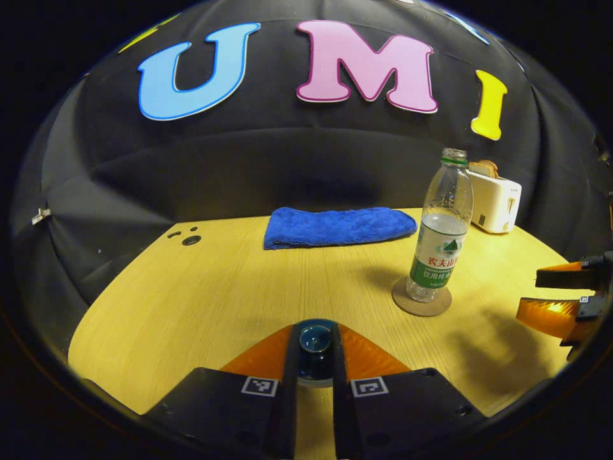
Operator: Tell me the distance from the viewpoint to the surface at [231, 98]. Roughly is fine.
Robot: Approx. 34 centimetres
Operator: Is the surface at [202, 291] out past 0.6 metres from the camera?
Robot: No
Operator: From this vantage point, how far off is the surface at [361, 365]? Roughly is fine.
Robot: Approx. 8 centimetres
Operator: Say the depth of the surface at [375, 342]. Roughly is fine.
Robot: Approx. 19 centimetres
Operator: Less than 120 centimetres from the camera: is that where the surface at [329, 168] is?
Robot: Yes
